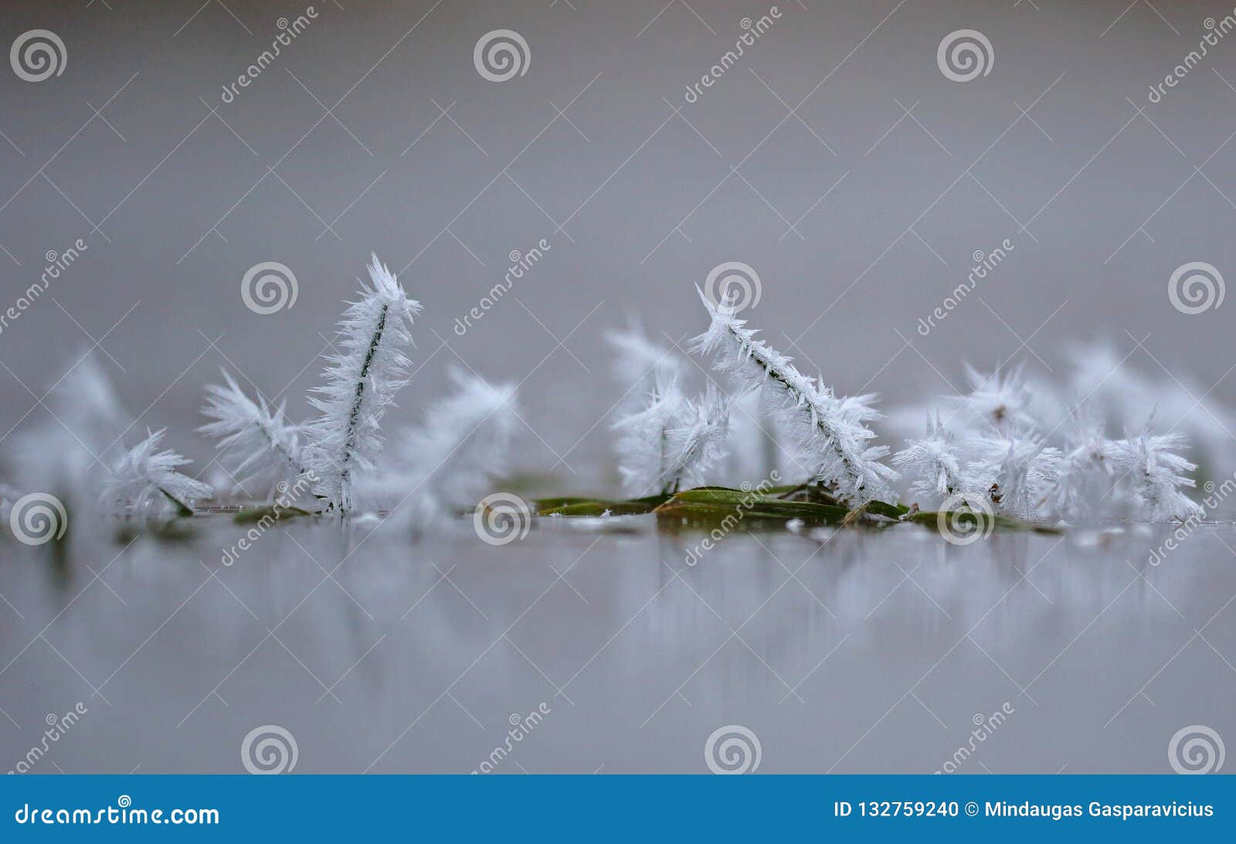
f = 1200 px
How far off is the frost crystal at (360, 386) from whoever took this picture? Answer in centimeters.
16.1cm
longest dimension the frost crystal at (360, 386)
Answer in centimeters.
3.2cm
